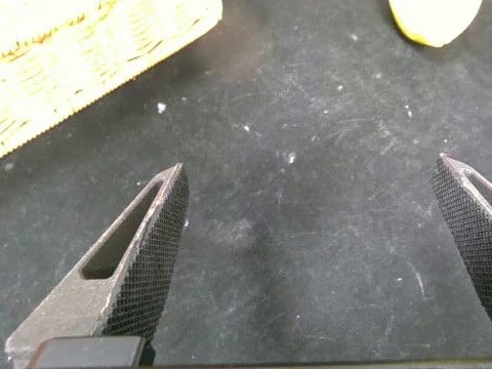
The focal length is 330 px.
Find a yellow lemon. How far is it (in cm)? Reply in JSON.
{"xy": [432, 21], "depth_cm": 24.4}
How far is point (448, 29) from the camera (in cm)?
24.5
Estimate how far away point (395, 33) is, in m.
0.271
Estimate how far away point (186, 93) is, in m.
0.220
